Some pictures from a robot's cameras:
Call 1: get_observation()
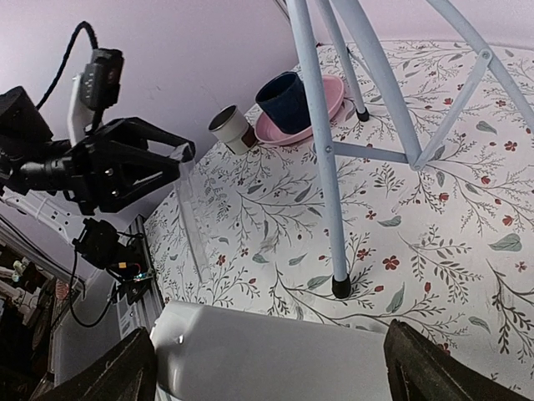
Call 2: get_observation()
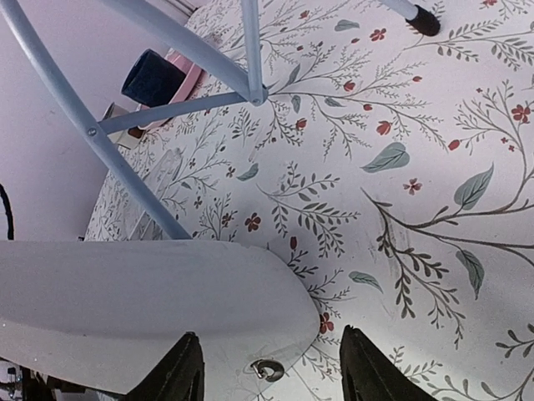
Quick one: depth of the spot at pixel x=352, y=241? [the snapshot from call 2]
It's 17.5 cm away.
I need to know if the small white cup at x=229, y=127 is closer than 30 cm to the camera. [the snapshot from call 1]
No.
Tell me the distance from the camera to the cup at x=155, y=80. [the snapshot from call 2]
Its depth is about 39.9 cm.
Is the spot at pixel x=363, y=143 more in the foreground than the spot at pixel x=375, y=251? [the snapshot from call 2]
No.
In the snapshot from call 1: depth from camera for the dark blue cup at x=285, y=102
Depth: 45.2 cm.
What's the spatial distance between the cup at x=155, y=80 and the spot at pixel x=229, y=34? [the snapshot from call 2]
It's about 14.3 cm.
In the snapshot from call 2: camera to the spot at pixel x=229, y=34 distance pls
Roughly 41.4 cm.
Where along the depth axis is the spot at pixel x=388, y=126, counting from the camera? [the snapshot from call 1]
Depth: 38.5 cm.
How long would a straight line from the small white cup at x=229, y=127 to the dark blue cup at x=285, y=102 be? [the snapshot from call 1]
Close to 13.7 cm.
